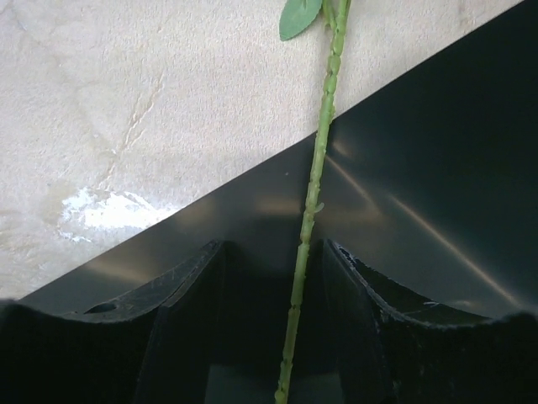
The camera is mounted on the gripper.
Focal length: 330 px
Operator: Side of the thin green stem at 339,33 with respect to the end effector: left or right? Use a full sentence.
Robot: Horizontally, the thin green stem at 339,33 is offset from the gripper to the right.
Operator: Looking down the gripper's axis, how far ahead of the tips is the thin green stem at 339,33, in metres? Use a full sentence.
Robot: Depth-wise, along the approach, the thin green stem at 339,33 lies in front of the fingers by 0.070 metres.
